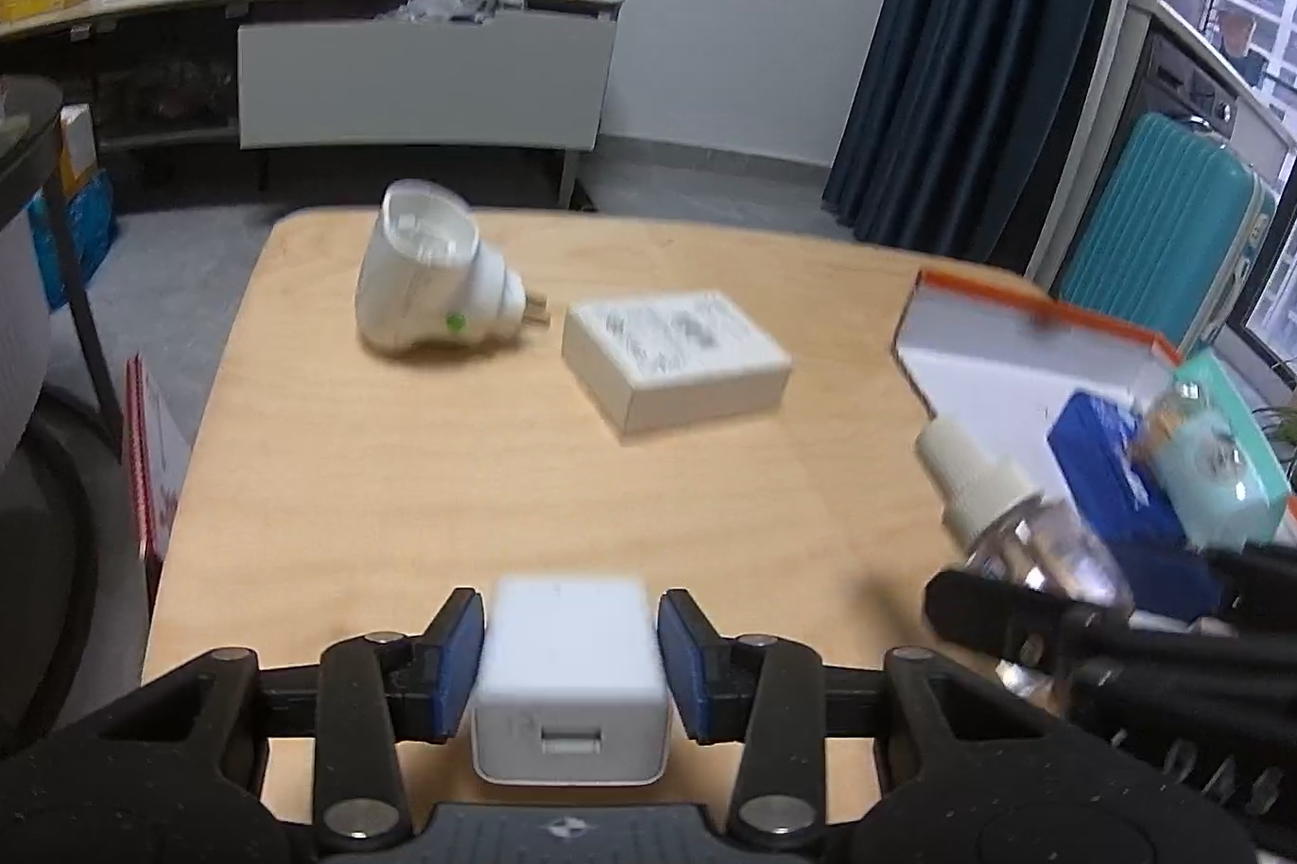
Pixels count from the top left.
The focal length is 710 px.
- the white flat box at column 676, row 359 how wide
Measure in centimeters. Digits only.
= 8.2
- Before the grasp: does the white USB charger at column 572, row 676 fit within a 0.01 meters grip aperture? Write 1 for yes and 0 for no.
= 0
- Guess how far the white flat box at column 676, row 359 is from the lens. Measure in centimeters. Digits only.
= 24.4
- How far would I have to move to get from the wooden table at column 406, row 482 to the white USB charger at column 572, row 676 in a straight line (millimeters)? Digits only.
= 114
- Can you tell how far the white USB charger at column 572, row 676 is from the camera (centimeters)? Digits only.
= 11.6
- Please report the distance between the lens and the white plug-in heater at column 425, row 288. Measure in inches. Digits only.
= 9.2
